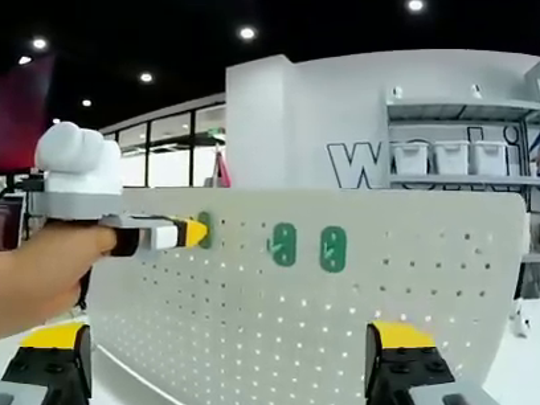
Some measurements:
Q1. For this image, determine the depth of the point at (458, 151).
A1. It's 166.6 centimeters away.

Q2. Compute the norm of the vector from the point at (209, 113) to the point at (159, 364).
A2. roughly 393.9 centimeters

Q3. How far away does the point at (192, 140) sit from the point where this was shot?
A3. It's 407.5 centimeters away.

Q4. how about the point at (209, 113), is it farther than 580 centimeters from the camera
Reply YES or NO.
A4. NO

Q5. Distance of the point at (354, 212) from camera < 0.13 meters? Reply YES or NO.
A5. NO

